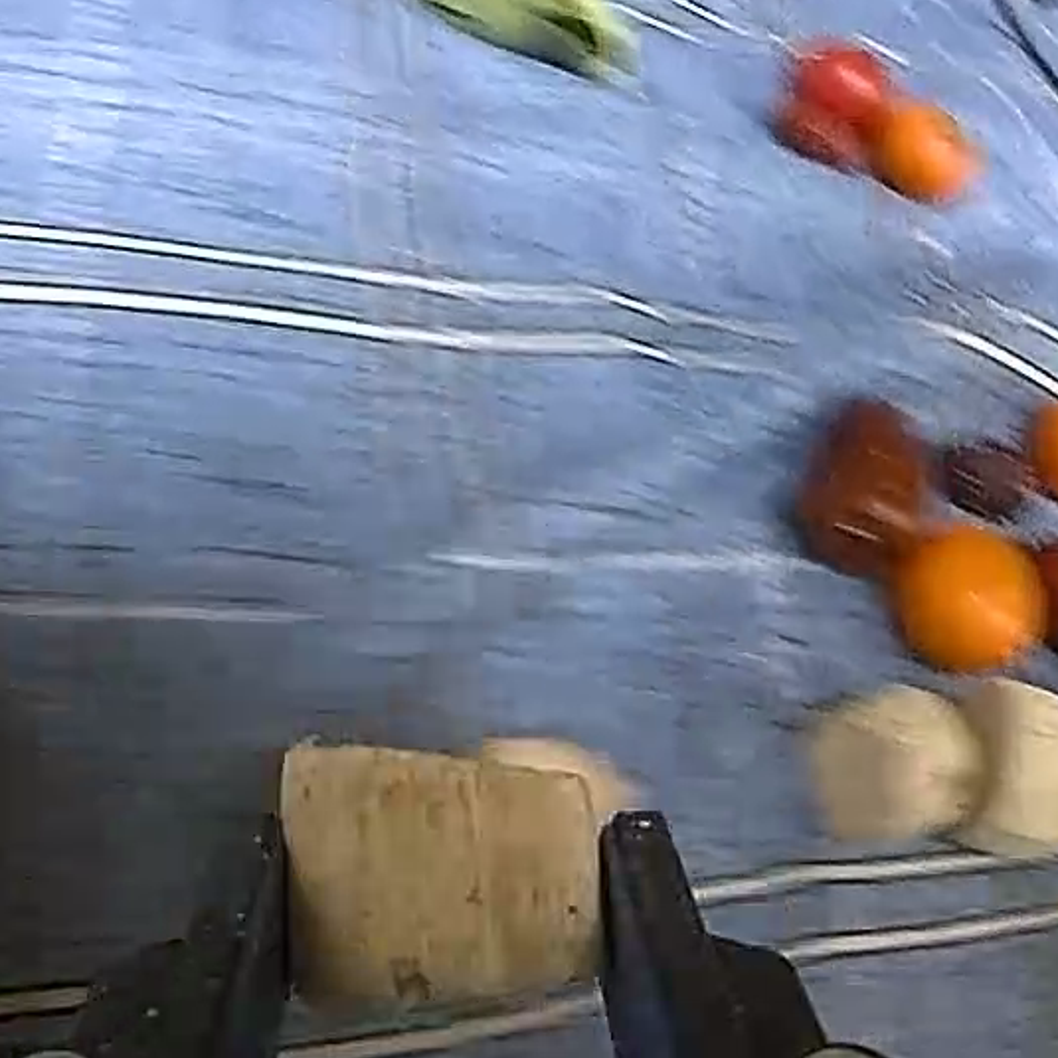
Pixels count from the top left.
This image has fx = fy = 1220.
Between the tan cut block at pixel x=443, y=871 and the blue plaid tablecloth at pixel x=256, y=228, which is at greater depth?
1: the tan cut block
2: the blue plaid tablecloth
2
open gripper how much for the tan cut block at pixel x=443, y=871?
1: 2.2 inches
2: 1.1 inches
3: 0.6 inches
2
